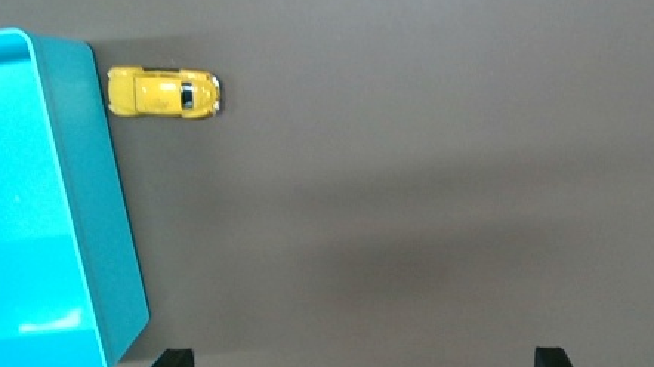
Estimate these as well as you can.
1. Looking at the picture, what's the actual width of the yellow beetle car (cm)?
4.4 cm
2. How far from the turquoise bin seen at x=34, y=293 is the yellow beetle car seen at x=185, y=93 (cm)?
28.9 cm
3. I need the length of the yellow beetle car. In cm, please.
10.4 cm
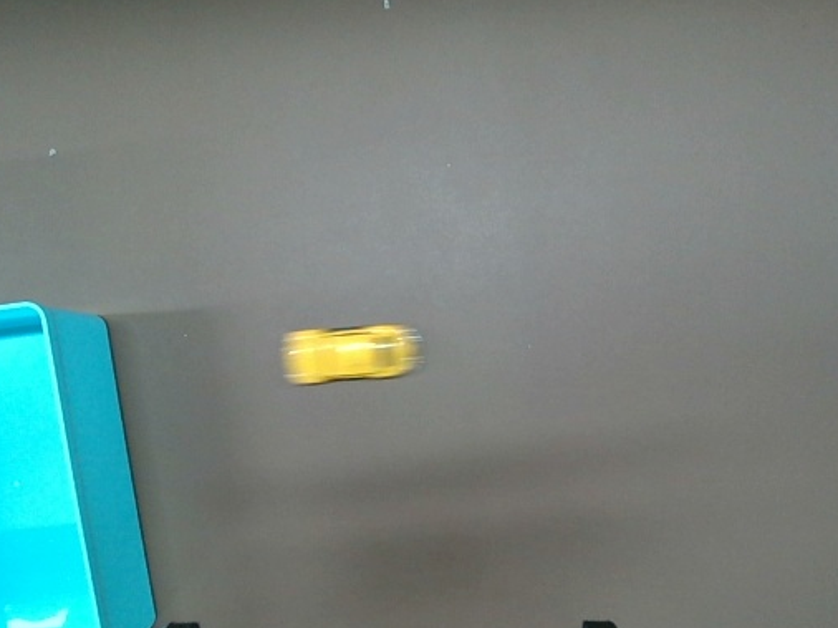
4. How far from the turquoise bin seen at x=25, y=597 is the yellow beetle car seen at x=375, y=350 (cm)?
42.2 cm
